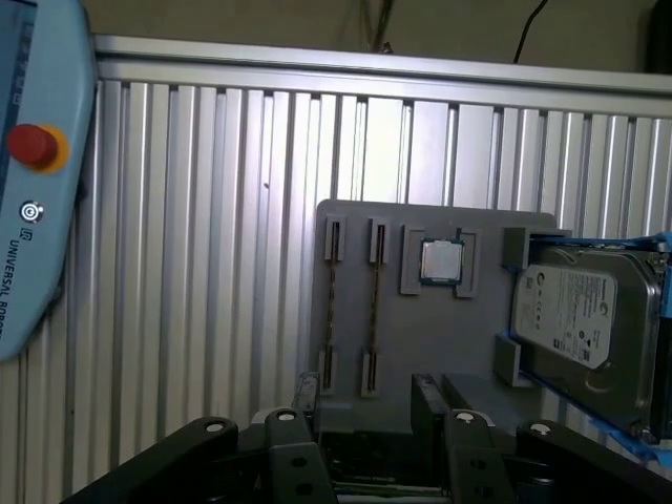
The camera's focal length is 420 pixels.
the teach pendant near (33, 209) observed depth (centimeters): 31.5
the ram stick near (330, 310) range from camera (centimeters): 34.8
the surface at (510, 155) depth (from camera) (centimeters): 35.6
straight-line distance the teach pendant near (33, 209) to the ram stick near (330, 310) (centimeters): 24.4
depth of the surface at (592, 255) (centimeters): 25.6
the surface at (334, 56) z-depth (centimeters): 34.6
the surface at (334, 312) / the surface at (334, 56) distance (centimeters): 21.5
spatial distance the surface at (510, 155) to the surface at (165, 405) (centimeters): 37.0
